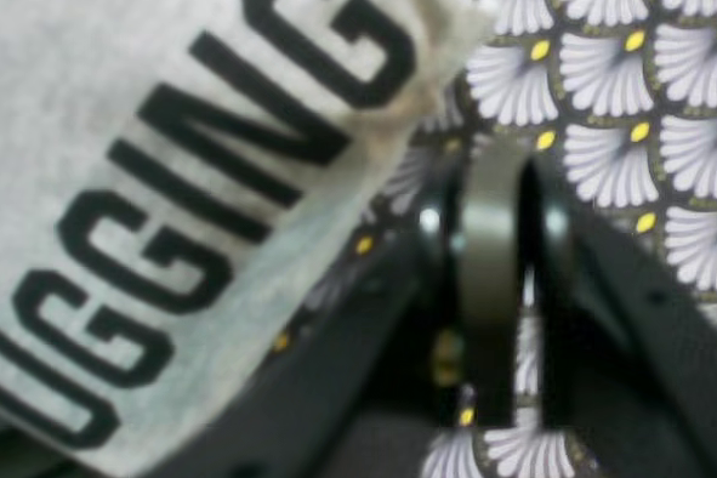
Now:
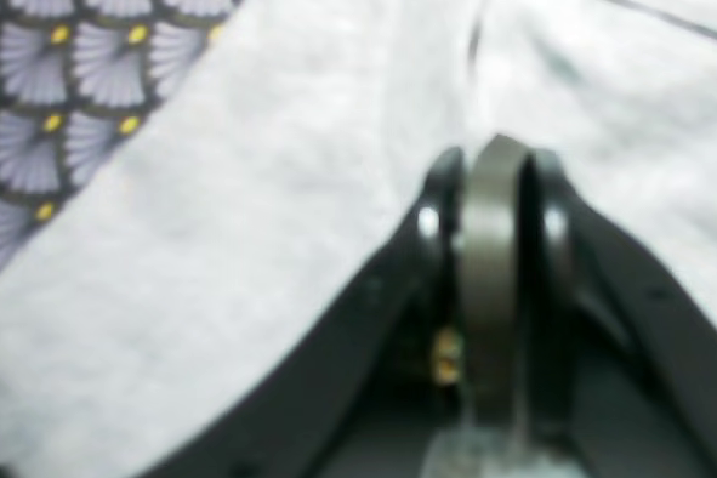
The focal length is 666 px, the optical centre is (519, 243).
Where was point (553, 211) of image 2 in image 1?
on the gripper
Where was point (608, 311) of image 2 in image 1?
on the gripper
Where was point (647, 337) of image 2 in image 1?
on the gripper
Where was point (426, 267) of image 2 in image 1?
on the gripper
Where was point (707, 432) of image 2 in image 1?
on the gripper
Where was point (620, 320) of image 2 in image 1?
on the gripper
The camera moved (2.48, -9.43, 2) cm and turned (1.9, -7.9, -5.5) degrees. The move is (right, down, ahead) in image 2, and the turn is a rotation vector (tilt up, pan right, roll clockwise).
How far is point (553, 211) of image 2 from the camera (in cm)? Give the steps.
In image 1: it moves with the camera, so can't triangulate
Estimated depth ≈ 9.8 cm
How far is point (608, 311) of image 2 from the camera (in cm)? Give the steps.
In image 1: it moves with the camera, so can't triangulate
Estimated depth ≈ 8.6 cm
